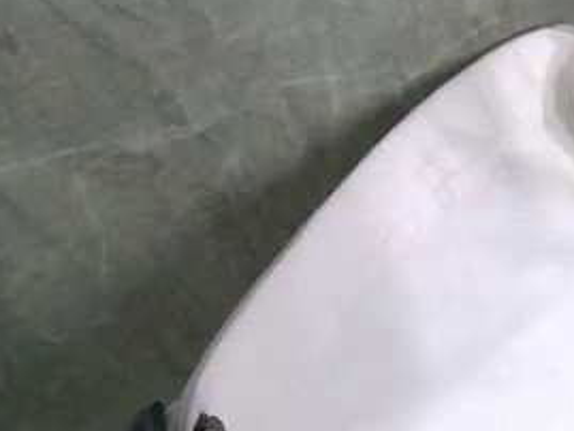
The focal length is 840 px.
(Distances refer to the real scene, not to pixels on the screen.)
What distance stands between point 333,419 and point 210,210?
0.077m

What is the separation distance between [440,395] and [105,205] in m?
0.129

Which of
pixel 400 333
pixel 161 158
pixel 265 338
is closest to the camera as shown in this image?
pixel 161 158

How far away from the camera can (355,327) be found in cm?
24.0

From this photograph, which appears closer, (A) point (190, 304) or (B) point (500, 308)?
(A) point (190, 304)

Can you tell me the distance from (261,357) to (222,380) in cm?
1.4

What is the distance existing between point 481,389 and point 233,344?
0.333 feet

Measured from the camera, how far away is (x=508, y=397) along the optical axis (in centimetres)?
28.1

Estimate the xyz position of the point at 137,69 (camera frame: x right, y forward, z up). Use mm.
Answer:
(-34, 191, 32)

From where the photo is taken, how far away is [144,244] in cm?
20.1

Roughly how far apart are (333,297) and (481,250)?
2.06 inches

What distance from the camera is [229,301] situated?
0.219m

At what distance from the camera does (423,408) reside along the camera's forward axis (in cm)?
26.1

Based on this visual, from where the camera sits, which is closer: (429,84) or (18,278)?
(18,278)

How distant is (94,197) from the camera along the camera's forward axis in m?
0.192

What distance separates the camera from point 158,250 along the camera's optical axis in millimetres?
203

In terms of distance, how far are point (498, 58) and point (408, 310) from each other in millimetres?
74

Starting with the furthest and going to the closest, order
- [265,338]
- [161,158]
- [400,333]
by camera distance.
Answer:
1. [400,333]
2. [265,338]
3. [161,158]

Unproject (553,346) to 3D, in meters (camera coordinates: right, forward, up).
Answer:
(0.090, 0.286, -0.045)

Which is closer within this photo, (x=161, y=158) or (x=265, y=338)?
(x=161, y=158)

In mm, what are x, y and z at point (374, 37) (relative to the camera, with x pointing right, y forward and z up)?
(22, 223, 45)

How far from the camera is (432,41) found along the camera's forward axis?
0.767ft

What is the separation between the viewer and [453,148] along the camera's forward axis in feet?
0.791
